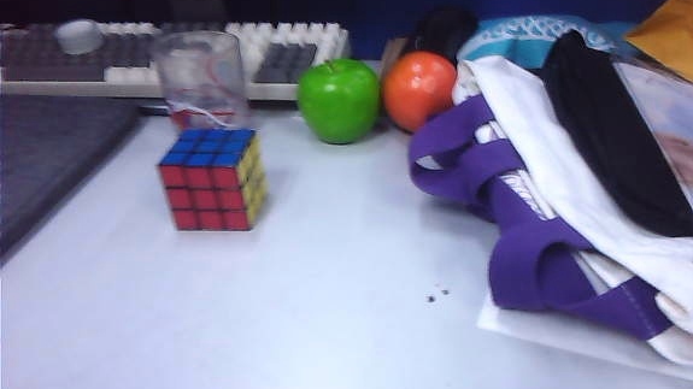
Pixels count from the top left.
- the apple at (339, 92)_width: 7.5 cm
- the cube at (212, 176) width estimate: 7.7 cm
- sensor-to-apple at (339, 92) distance: 49.0 cm
